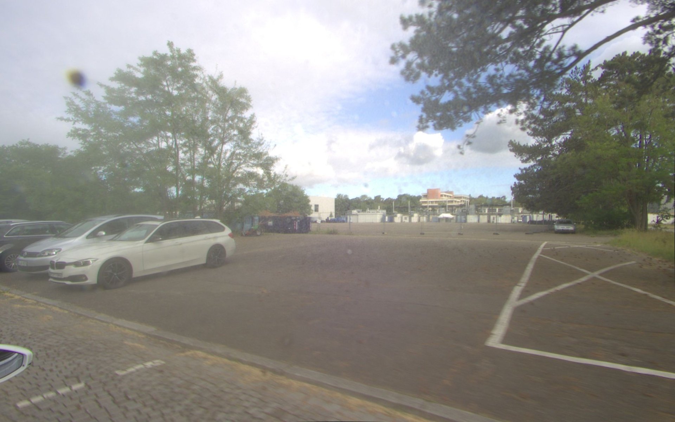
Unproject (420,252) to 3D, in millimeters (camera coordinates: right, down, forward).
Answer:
(2990, 1215, 12450)

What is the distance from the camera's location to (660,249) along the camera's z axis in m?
12.1

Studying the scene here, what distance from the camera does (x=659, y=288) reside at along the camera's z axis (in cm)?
662

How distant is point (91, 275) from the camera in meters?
7.32

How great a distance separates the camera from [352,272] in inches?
357

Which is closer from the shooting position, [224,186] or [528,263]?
[528,263]

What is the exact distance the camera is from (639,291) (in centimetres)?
639

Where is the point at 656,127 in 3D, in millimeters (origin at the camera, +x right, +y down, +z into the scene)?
(27179, -7388, 29440)

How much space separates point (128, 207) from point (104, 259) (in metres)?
10.8

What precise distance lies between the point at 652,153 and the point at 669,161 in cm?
321

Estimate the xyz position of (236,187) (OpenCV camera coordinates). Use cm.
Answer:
(-708, -200, 2418)

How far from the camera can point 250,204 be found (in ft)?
77.9

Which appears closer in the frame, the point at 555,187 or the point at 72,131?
the point at 72,131

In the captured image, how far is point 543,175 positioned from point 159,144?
3821 cm

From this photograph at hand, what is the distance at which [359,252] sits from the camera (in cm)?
1280

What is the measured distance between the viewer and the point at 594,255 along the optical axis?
38.5 ft

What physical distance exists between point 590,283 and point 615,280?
76cm

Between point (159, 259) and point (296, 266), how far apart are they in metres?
3.54

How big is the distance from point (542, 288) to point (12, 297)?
11.0m

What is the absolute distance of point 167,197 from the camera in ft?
64.3

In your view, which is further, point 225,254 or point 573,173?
point 573,173

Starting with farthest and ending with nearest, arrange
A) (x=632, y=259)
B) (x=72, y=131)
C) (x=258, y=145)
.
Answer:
(x=258, y=145) > (x=72, y=131) > (x=632, y=259)

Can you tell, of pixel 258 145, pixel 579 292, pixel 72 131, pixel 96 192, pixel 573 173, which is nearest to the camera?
pixel 579 292
